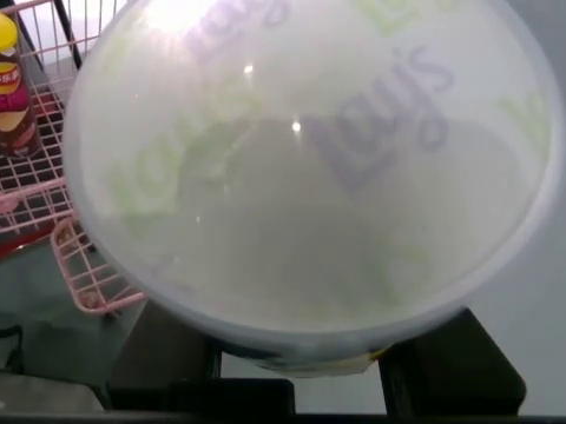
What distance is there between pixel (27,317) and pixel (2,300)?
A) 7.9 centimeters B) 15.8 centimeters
A)
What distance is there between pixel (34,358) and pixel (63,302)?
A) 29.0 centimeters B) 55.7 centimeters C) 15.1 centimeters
C)
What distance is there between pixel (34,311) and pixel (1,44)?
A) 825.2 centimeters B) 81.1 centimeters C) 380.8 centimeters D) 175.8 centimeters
B)
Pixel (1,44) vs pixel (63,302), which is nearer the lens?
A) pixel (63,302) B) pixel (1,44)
B)
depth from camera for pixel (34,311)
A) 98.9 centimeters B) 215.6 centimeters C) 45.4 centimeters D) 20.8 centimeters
A)
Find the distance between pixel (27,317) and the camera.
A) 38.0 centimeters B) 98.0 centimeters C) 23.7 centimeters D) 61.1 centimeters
B)
